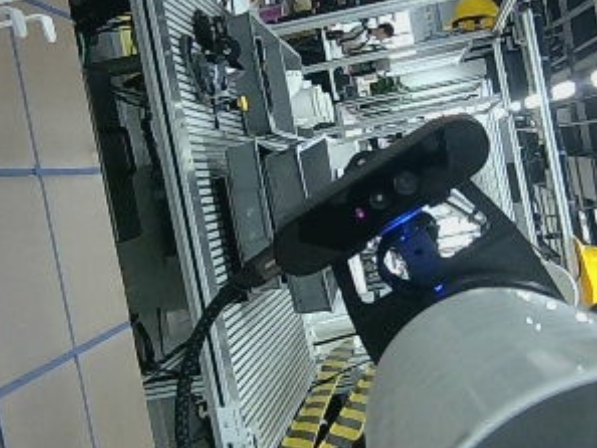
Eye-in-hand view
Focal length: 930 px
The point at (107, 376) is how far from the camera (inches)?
51.7 inches
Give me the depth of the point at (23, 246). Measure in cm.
112.2 centimeters
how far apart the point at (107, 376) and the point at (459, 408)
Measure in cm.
121.5 centimeters
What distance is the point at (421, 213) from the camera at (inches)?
12.7 inches
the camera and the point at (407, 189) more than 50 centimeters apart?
no
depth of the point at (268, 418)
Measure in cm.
234.5 centimeters
